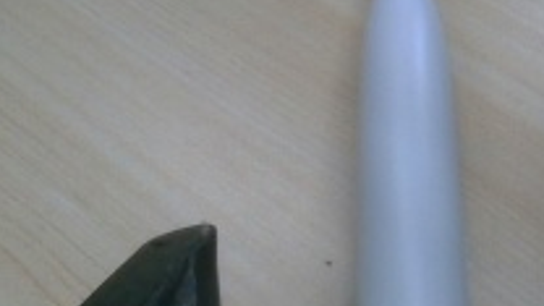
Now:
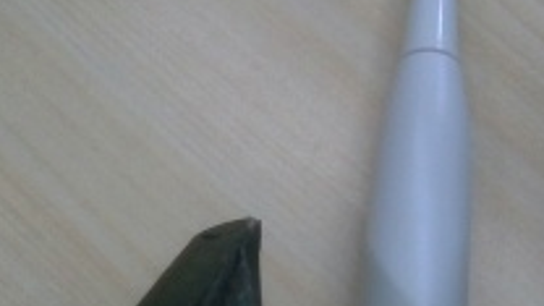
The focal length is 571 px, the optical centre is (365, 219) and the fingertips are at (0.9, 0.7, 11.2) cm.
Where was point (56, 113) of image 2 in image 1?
[73, 60]
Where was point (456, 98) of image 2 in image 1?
[428, 7]
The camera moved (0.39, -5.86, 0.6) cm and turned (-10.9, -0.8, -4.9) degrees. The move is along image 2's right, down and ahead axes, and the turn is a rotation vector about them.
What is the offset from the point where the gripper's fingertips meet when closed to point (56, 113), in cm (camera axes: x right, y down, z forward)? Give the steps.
Same point in image 1: (73, 60)
Lens distortion: small
Corrected for the turn = (73, 60) rotated by (10.9, 0.8, 4.9) degrees = (81, -90)
Parallax in y = -90 - 113 = -203 px
Pixels from centre = -90 - 219 = -309 px
Depth = (focal length * move down - pixels from centre * move ahead) / parallax = (571 * (-5.86) - (-309) * 0.6) / (-203) = (-3346.06 - (-185.4)) / (-203) = -3160.66 / (-203) = 15.6 cm
Right of the camera = (x - centre x) * depth / focal length = (56 - 365) * 15.6 / 571 = -8.4 cm
Down from the camera = (y - centre y) * depth / focal length = (113 - 219) * 15.6 / 571 = -2.9 cm
From the fingertips = (right, down, depth) - fingertips = (-8.4, -2.9, 15.6) - (0.9, 0.7, 11.2) = (-9.3, -3.6, 4.4) cm
Would closing now pinch that exact spot? no
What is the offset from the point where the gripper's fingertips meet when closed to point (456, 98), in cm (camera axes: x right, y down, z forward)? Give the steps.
Same point in image 1: (428, 7)
Lens distortion: small
Corrected for the turn = (428, 7) rotated by (10.9, 0.8, 4.9) degrees = (467, -121)
Parallax in y = -121 - 98 = -219 px
Pixels from centre = -121 - 219 = -340 px
Depth = (focal length * move down - pixels from centre * move ahead) / parallax = (571 * (-5.86) - (-340) * 0.6) / (-219) = (-3346.06 - (-204)) / (-219) = -3142.06 / (-219) = 14.3 cm
Right of the camera = (x - centre x) * depth / focal length = (456 - 365) * 14.3 / 571 = 2.3 cm
Down from the camera = (y - centre y) * depth / focal length = (98 - 219) * 14.3 / 571 = -3.0 cm
From the fingertips = (right, down, depth) - fingertips = (2.3, -3.0, 14.3) - (0.9, 0.7, 11.2) = (1.4, -3.7, 3.1) cm
Would closing now pinch that exact spot? no
